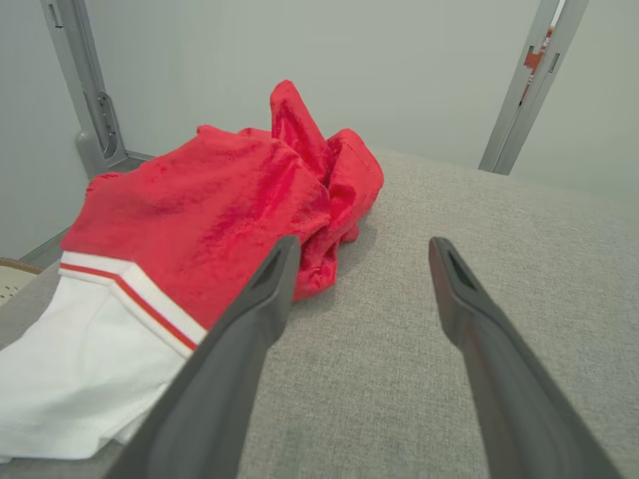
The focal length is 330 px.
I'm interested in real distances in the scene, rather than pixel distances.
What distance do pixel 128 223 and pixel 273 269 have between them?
0.161 meters

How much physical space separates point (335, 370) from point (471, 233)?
0.585 feet

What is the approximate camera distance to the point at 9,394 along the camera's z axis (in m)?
0.145

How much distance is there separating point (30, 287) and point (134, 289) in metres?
0.111

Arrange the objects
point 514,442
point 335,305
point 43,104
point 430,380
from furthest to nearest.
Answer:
point 43,104, point 335,305, point 430,380, point 514,442

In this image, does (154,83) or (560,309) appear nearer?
(560,309)

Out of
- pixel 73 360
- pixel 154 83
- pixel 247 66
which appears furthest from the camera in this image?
pixel 154 83

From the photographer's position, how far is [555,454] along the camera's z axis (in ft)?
0.161

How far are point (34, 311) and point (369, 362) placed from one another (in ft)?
0.686

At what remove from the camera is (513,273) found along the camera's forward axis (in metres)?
0.243

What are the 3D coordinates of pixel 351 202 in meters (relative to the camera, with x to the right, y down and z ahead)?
(0.022, -0.025, 0.213)

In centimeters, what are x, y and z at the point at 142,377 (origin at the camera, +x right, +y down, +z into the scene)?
(-8.4, 6.6, 16.3)

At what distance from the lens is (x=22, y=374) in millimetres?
152

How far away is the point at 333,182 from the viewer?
22.1 cm

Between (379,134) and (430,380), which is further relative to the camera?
(379,134)

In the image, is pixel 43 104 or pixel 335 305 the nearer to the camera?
pixel 335 305

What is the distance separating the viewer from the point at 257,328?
0.077 m

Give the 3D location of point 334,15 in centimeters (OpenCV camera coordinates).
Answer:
(2.9, -43.4, 60.3)

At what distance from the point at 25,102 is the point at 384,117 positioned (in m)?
0.634

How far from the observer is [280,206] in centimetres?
18.3

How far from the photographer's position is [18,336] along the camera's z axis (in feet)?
0.652

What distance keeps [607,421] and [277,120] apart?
0.278m

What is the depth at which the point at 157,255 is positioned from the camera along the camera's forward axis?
181mm
